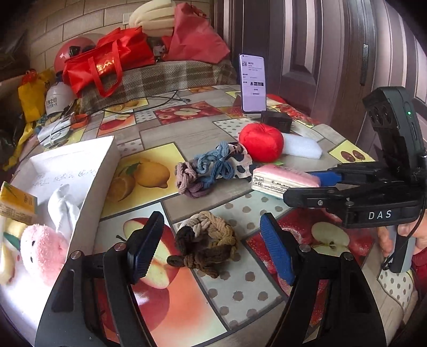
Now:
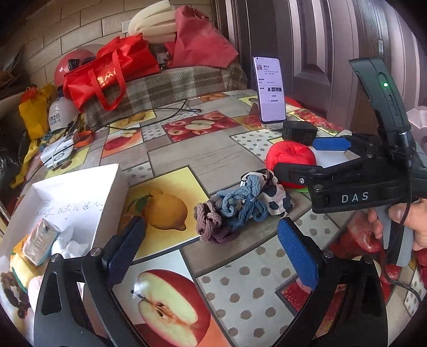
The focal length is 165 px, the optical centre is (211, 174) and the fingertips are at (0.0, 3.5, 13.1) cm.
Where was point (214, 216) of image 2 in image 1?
[190, 171]
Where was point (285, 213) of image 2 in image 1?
[251, 177]
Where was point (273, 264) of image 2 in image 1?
[240, 218]
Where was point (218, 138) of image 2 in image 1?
[202, 123]
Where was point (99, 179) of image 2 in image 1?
[95, 148]
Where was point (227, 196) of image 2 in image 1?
[201, 156]
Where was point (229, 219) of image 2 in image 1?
[203, 177]
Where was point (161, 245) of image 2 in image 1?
[145, 199]
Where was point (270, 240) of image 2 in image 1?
[237, 199]
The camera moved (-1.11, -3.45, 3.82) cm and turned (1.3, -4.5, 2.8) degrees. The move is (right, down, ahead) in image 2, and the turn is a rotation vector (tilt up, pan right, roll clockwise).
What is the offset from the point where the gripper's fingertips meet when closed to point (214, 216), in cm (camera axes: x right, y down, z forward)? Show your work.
In image 1: (190, 171)
Lens distortion: small
With the camera's turn undone = (190, 171) rotated by (-1.3, 4.5, -2.8) degrees = (203, 175)
Disparity in y = 175 - 216 = -41 px
Pixels from centre = 175 - 174 = 1 px
Depth = (focal length * move down - pixels from centre * move ahead) / disparity = (165 * (-3.45) - 1 * 3.82) / (-41) = (-569.25 - 3.82) / (-41) = -573.07 / (-41) = 14.0 cm
Right of the camera = (x - centre x) * depth / focal length = (214 - 211) * 14.0 / 165 = 0.3 cm
Down from the camera = (y - centre y) * depth / focal length = (216 - 174) * 14.0 / 165 = 3.6 cm
Offset = (right, down, depth) - fingertips = (0.3, 3.6, 14.0) - (0.0, 3.5, 13.1) = (0.3, 0.1, 0.9) cm
Between the fingers? maybe
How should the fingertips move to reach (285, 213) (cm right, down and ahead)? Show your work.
In image 1: (251, 177)
Lens distortion: too large to triangulate
Depth by eye: about 16.0 cm
Right of the camera: about 7.9 cm
Down from the camera: about 4.2 cm
Offset = (right, down, depth) - fingertips = (7.9, 4.2, 16.0) - (0.0, 3.5, 13.1) = (7.9, 0.7, 2.9) cm
Between the fingers? no
